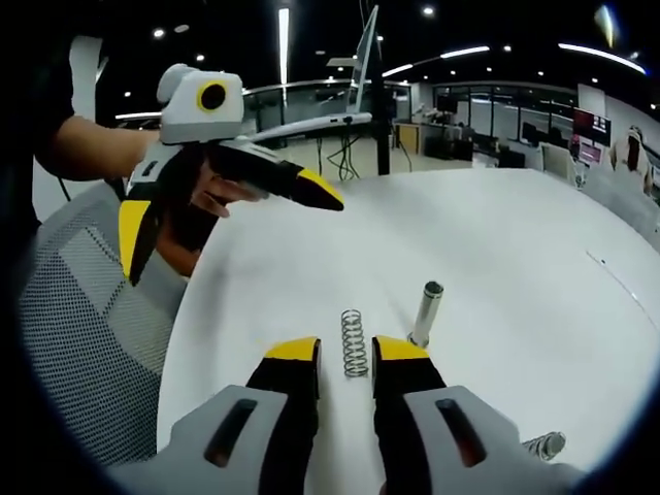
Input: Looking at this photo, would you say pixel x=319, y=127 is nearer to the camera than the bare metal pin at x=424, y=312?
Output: nope
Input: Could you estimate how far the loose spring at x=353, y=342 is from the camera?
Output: 0.146 metres
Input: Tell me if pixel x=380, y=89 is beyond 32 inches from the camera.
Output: nope
